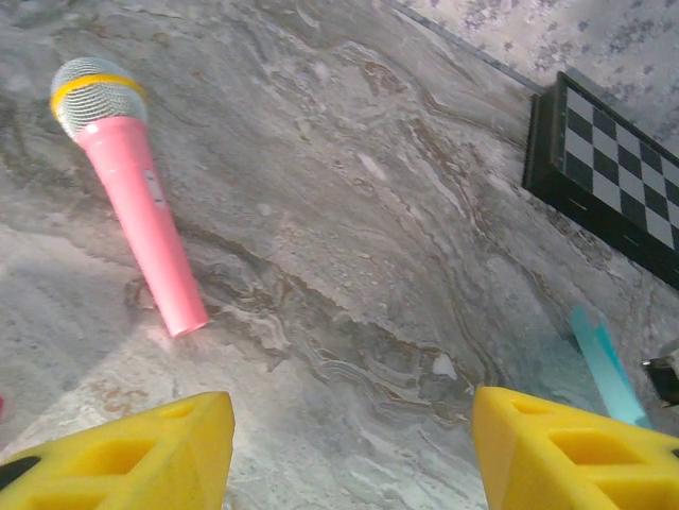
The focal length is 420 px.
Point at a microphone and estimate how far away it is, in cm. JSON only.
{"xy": [98, 105], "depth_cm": 23.7}
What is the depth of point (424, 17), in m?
0.518
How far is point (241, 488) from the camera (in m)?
0.229
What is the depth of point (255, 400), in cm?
25.0
